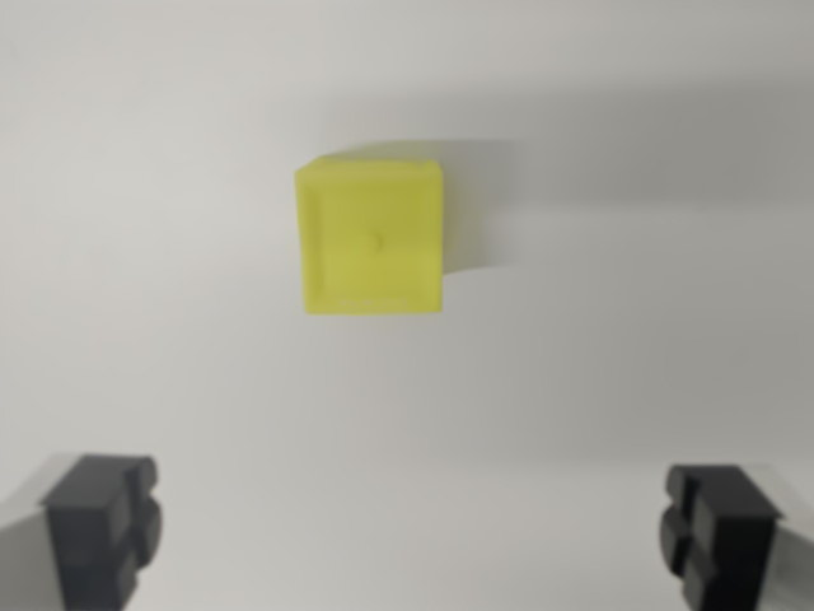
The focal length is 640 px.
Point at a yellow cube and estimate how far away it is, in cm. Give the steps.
Position in the image: (372, 215)
Endpoints: (300, 236), (441, 236)
Span in the image = 441 - 300 = 141 px
Real span ≈ 5.2 cm
Distance = focal length * real span / span in the image = 640 * 5.2 / 141 = 23.6 cm
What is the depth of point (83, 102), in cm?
27.6
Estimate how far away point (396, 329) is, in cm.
30.4
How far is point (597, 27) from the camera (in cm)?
26.8
